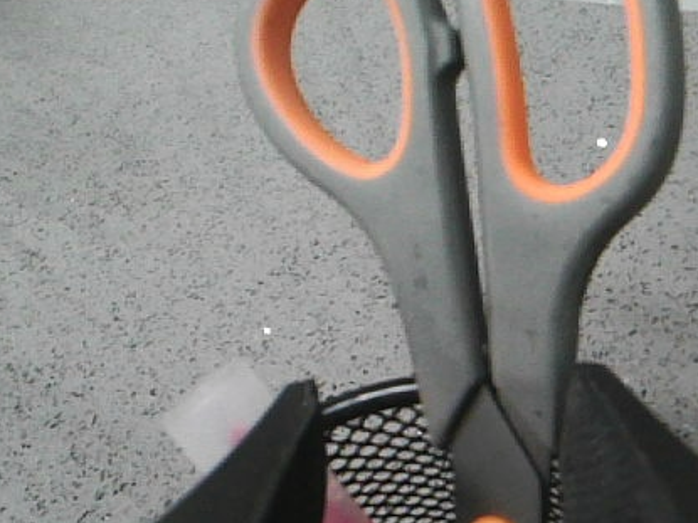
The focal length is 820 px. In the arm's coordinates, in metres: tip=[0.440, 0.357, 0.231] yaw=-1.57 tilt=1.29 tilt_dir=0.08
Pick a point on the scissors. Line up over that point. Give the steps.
Scissors: at (493, 348)
Where the gripper would land: (453, 436)
Gap right in the picture ≈ 0.009 m
Gap up in the picture ≈ 0.006 m
Picture right, in the arm's axes = (cos(yaw), sin(yaw)) = (cos(-1.57), sin(-1.57)) = (0.001, -1.000)
Picture up, in the arm's axes = (-sin(yaw), cos(yaw)) = (1.000, 0.001)
Move = gap right × picture right + gap up × picture up = 0.009 × (0.001, -1.000) + 0.006 × (1.000, 0.001) = (0.006, -0.009) m
New position = tip + move = (0.440, 0.357) + (0.006, -0.009) = (0.446, 0.348) m
Distance to move = √(0.006² + (-0.009)²) = 0.011 m
Lined up before the move (within 0.02 m)? 0.011 < 0.02, so yes
